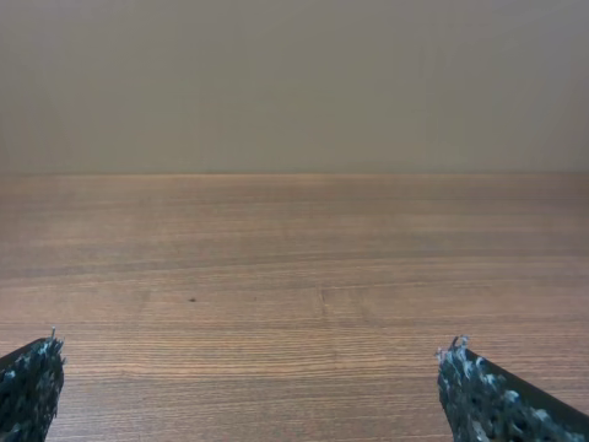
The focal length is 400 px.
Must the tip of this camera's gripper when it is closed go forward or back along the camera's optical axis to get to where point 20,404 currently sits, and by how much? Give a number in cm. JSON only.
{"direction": "back", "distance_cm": 2.1}

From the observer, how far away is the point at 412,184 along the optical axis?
61.4 centimetres

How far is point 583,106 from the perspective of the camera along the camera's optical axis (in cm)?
63.8

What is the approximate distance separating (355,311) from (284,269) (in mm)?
87

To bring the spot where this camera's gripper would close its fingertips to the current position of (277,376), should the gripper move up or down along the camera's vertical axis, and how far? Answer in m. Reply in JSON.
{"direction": "down", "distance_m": 0.082}

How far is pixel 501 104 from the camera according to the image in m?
0.622

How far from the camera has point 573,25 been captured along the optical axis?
577 mm

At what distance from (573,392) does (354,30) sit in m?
0.466

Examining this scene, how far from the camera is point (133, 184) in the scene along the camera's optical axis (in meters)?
0.566

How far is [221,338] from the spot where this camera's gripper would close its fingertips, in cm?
24.3

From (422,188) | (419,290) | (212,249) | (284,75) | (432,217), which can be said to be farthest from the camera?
(422,188)

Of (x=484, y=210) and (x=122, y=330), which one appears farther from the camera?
(x=484, y=210)

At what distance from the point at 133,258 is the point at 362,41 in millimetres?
414

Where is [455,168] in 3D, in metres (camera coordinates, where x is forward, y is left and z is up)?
(0.667, -0.258, 0.084)

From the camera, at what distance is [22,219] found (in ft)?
1.532

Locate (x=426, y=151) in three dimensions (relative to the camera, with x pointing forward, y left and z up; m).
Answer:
(0.645, -0.205, 0.109)

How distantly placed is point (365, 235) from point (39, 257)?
0.365 meters

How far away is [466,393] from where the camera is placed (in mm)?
88

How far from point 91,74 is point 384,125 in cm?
43.1

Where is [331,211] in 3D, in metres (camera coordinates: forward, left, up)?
(0.527, -0.047, 0.012)

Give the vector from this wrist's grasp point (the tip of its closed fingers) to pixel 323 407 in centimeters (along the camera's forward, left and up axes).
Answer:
(18.2, -2.9, -9.5)

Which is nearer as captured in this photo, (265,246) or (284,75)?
(265,246)

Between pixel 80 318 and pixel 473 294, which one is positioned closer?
pixel 80 318

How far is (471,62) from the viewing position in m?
0.584

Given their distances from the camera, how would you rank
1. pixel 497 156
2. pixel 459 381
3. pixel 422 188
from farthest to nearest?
pixel 497 156
pixel 422 188
pixel 459 381

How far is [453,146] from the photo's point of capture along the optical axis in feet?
2.122

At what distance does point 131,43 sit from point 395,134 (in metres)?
0.402
